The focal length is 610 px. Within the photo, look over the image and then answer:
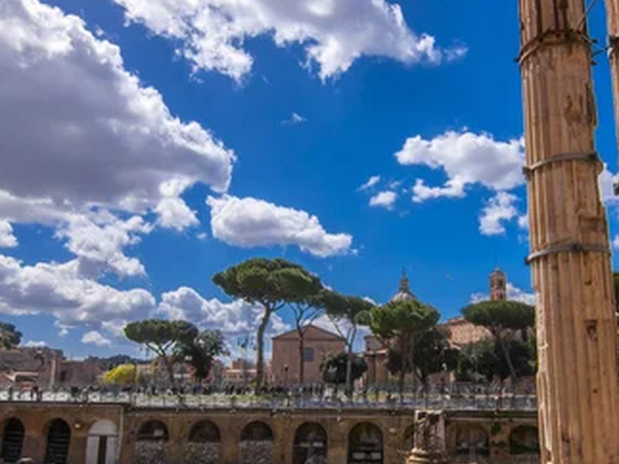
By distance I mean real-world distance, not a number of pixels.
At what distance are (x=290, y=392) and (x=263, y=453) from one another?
6.80m

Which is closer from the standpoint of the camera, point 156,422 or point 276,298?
point 156,422

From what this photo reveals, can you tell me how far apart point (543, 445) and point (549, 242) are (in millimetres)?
1850

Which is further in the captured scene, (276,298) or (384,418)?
(276,298)

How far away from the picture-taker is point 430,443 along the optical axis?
42.2ft

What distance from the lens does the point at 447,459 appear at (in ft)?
40.6

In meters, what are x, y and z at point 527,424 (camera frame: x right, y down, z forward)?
(8.62, 7.59, 22.78)

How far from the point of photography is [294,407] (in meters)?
24.4

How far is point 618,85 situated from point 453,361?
39.6 metres

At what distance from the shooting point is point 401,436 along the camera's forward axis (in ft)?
75.7

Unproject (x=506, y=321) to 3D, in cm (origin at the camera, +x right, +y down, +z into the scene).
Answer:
(1365, 616, 4044)

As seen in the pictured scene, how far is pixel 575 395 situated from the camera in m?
4.97

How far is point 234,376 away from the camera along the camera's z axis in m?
73.4

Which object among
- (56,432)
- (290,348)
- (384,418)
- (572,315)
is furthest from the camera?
(290,348)

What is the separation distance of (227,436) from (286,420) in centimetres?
263

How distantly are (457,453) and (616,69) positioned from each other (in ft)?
72.0

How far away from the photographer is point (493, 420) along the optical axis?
75.4ft

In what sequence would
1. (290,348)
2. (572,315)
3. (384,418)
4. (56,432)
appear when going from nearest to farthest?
(572,315) → (384,418) → (56,432) → (290,348)

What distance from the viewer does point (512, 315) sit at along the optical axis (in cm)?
4025

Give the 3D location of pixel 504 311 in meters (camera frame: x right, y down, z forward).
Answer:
(13.47, 5.48, 40.35)

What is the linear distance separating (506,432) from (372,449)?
5.61 m

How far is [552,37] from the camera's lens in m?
5.76

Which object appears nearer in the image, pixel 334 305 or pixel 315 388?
pixel 315 388
